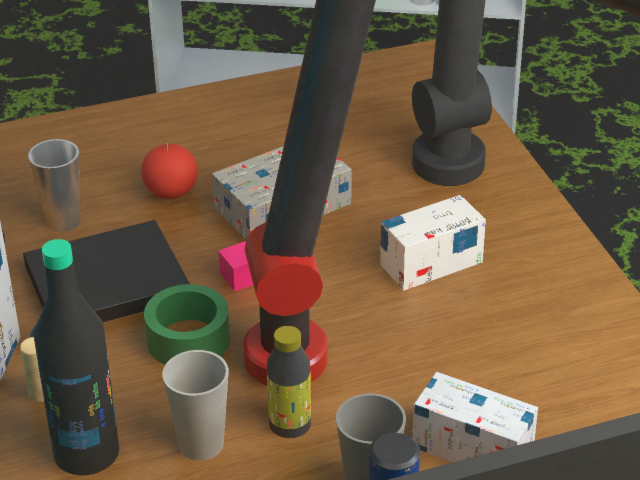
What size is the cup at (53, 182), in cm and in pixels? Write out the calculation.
Actual span: about 12.4 cm
Endpoints: (53, 139), (55, 230)
Span in pixels = sqrt((55 - 53)^2 + (230 - 139)^2) = 91 px
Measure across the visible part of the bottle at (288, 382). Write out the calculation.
Actual span: about 4.8 cm
Endpoints: (267, 382), (309, 382)
Span in pixels = 309 - 267 = 42 px
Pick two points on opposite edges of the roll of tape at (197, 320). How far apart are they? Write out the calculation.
Actual span: about 10.1 cm
Endpoints: (145, 328), (228, 316)
Span in pixels = sqrt((228 - 145)^2 + (328 - 316)^2) = 84 px
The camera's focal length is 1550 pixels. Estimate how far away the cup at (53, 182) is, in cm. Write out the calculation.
Distance from the camera = focal length * actual span / span in pixels = 1550 * 12.4 / 91 = 211.2 cm
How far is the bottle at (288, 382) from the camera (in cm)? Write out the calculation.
Distance from the camera = focal length * actual span / span in pixels = 1550 * 4.8 / 42 = 177.1 cm
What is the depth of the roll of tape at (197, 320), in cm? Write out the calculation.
Distance from the camera = focal length * actual span / span in pixels = 1550 * 10.1 / 84 = 186.4 cm
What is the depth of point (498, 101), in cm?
328.3
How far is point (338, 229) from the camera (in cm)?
211.5
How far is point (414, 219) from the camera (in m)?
2.011
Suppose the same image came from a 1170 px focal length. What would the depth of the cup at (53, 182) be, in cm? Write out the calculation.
Distance from the camera = focal length * actual span / span in pixels = 1170 * 12.4 / 91 = 159.4 cm
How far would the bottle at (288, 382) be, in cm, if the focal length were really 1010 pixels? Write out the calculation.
Distance from the camera = focal length * actual span / span in pixels = 1010 * 4.8 / 42 = 115.4 cm
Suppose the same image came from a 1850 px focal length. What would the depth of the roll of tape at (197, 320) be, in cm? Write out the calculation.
Distance from the camera = focal length * actual span / span in pixels = 1850 * 10.1 / 84 = 222.4 cm
